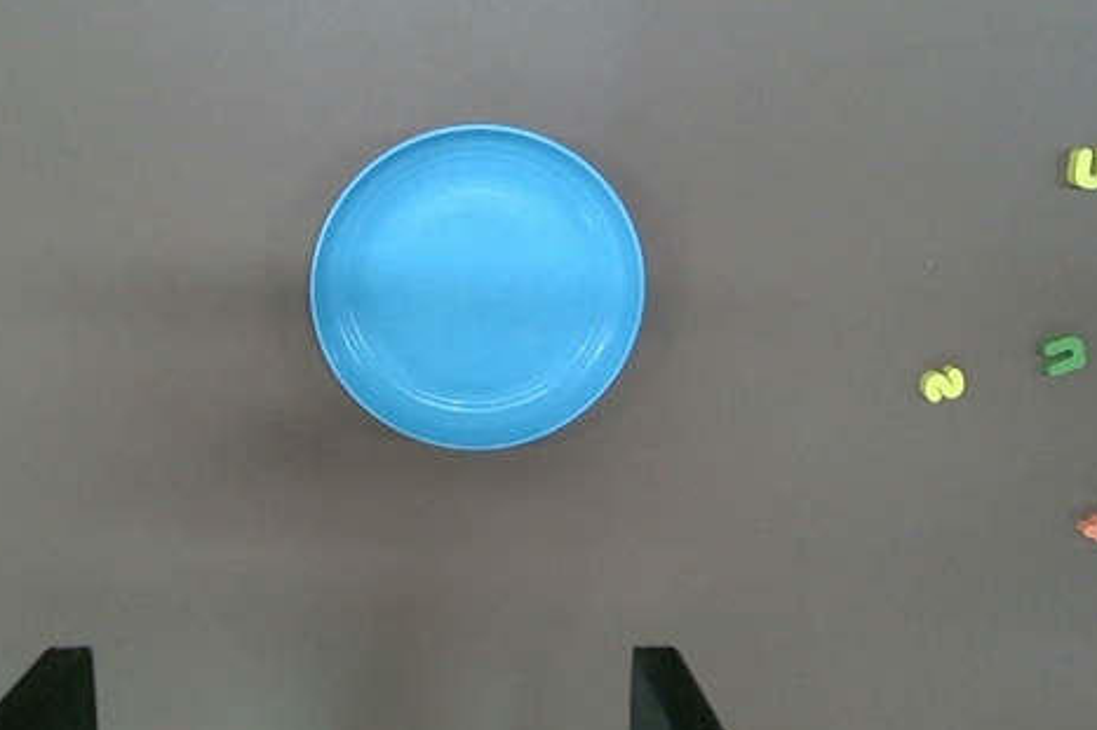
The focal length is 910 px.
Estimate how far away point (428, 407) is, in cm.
56.7
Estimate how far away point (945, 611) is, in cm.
62.3
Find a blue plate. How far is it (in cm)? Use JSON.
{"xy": [478, 289], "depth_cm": 55.5}
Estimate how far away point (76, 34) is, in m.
0.52
